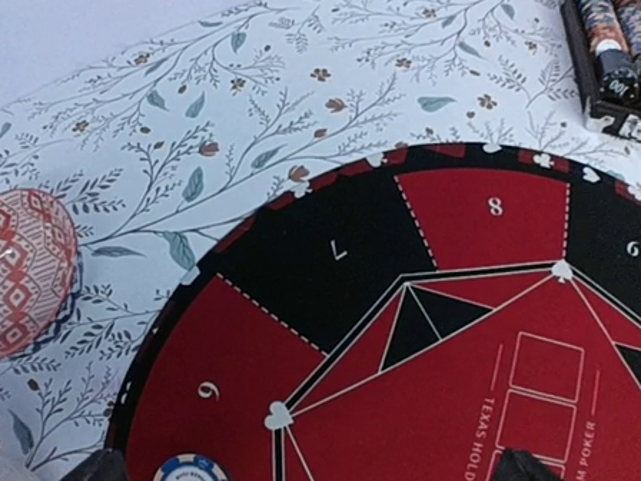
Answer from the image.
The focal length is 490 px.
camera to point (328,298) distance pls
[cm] It's roughly 29.4 cm from the lens.
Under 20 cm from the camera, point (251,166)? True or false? false
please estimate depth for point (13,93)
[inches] Its depth is about 15.7 in.
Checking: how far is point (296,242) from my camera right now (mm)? I'd estimate 314 mm.
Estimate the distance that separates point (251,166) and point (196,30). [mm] Approximately 190 mm.
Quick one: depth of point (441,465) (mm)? Close to 242 mm.
